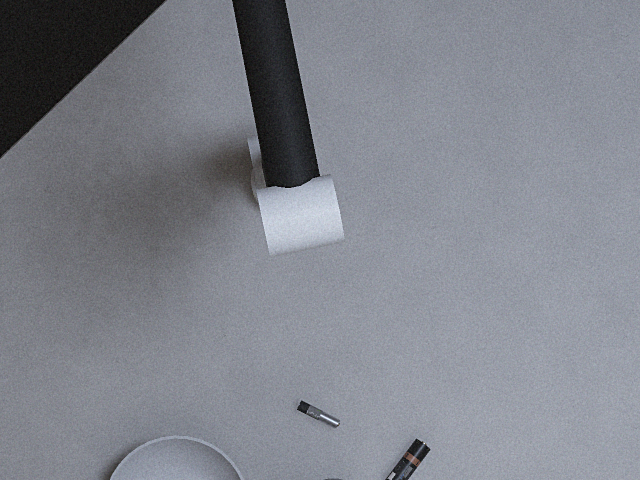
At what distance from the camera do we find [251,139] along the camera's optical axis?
5.291 ft

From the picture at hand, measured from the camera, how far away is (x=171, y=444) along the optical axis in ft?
5.561

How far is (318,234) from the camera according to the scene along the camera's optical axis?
1268 millimetres

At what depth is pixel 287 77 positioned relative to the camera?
1.300m

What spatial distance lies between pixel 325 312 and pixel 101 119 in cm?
30.8

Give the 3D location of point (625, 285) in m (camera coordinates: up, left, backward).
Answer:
(-0.047, -0.312, -1.748)

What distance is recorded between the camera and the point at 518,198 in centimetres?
176.2

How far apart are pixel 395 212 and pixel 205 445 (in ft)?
1.013

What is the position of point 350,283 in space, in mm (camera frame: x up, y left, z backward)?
(-45, -31, -1750)

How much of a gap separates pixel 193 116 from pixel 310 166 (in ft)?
1.692

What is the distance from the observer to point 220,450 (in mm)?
1684

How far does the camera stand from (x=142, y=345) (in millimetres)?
1741

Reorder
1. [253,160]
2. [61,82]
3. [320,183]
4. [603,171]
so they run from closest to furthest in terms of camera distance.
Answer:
[320,183] → [253,160] → [603,171] → [61,82]

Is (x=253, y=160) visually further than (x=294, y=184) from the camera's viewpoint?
Yes

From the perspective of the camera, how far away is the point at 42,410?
1.732 m

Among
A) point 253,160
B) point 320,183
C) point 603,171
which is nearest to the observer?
point 320,183

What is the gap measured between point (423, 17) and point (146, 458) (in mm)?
539

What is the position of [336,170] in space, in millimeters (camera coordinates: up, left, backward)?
(72, -17, -1768)

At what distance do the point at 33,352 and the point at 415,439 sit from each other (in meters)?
0.398

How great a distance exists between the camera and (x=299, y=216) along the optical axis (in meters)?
1.261

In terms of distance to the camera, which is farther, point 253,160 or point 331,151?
point 331,151

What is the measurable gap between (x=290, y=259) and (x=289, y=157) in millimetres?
482

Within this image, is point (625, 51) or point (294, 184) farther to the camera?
point (625, 51)
